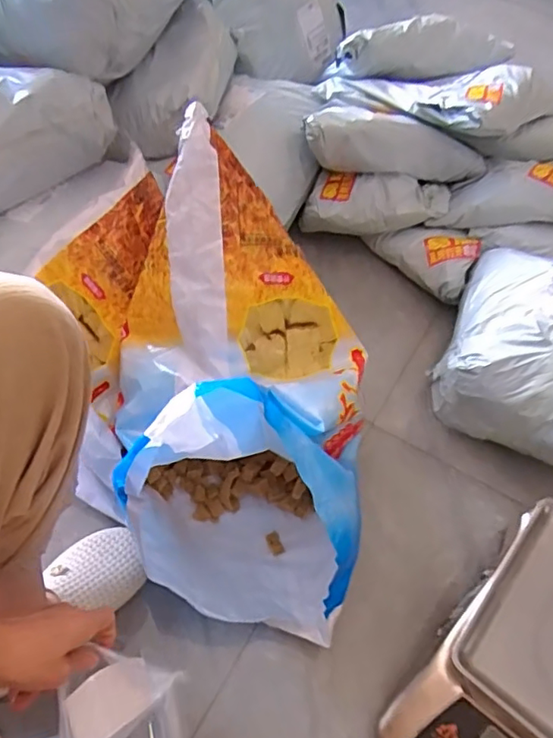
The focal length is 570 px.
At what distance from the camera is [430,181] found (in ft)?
3.26

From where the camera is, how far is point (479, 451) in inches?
34.01

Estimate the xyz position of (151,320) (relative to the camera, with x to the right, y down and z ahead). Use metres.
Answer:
(-0.161, -0.062, 0.717)

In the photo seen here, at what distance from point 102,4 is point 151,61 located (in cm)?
18.2

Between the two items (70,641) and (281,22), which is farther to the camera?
(281,22)

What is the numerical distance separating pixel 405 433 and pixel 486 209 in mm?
394

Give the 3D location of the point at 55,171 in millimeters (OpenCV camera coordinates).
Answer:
(-323, -287, 809)

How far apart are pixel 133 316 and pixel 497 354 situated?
0.47m

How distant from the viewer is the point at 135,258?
2.631 ft

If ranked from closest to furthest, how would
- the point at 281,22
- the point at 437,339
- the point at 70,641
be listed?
the point at 70,641, the point at 437,339, the point at 281,22

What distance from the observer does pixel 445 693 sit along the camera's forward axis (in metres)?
0.61

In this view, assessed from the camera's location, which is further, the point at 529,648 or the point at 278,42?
the point at 278,42

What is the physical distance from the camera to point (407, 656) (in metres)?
0.69

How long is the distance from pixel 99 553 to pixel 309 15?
1.04 meters

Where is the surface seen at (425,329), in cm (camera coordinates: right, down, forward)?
(23.9, -6.3, 97.3)

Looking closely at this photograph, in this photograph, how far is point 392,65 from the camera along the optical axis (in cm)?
100.4

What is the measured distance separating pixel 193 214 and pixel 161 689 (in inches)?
19.72

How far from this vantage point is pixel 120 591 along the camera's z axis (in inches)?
26.27

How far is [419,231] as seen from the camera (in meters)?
1.00

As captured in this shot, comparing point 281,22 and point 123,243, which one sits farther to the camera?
point 281,22

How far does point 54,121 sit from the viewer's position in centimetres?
76.7

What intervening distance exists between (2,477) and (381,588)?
0.51 m

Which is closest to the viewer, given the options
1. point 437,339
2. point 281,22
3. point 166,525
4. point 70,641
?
point 70,641
